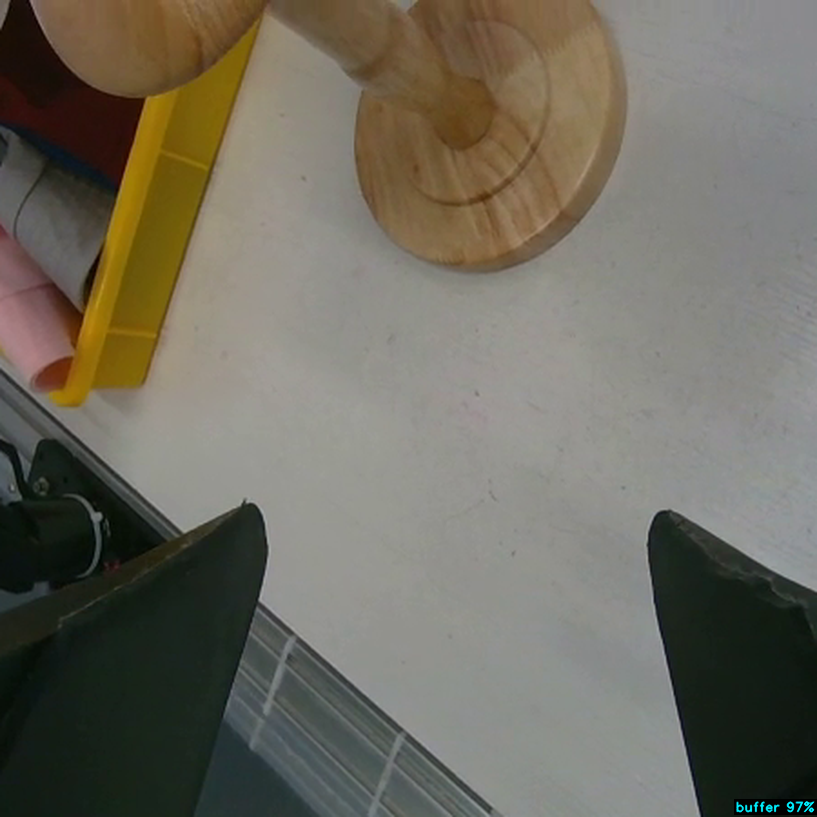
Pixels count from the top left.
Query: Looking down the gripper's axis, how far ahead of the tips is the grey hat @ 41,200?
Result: Close to 30.7 cm.
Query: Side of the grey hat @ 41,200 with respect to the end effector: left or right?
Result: Left, I think.
